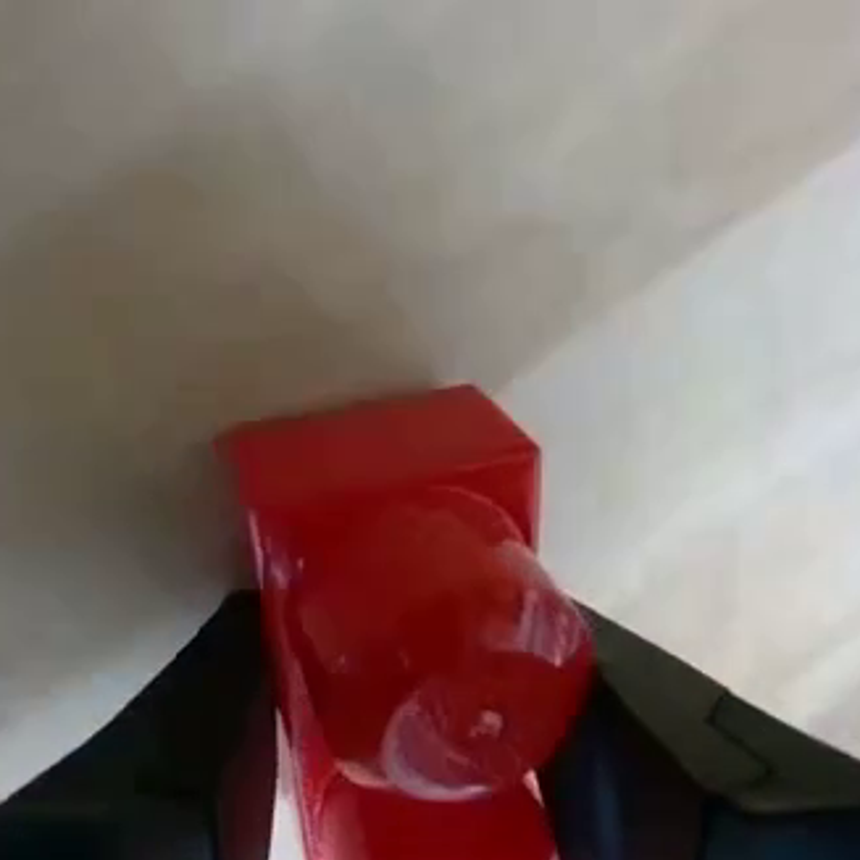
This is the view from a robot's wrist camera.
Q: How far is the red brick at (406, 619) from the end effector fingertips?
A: roughly 38 millimeters
